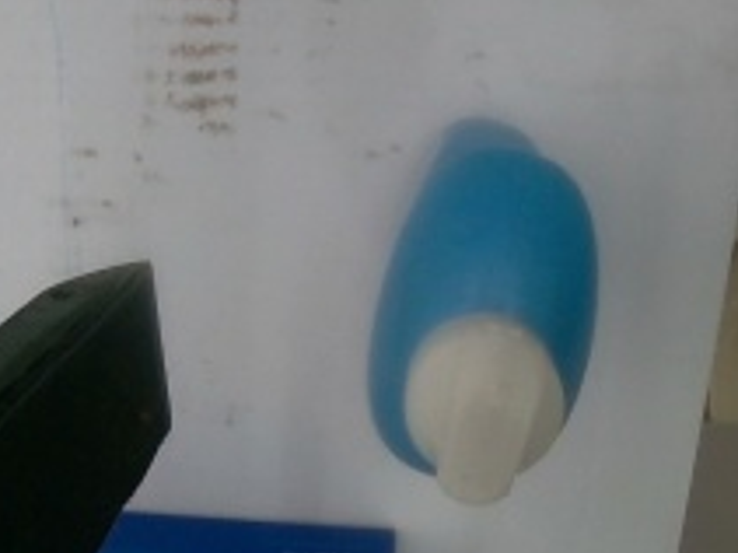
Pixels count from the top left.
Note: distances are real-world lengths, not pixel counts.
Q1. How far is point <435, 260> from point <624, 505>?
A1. 9.5 inches

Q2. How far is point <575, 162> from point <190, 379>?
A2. 7.6 inches

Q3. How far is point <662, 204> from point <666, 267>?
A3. 1.1 inches

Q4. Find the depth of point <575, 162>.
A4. 12.4 inches

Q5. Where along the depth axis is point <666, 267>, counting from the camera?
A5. 12.8 inches

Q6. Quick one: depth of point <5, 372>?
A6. 2.9 inches

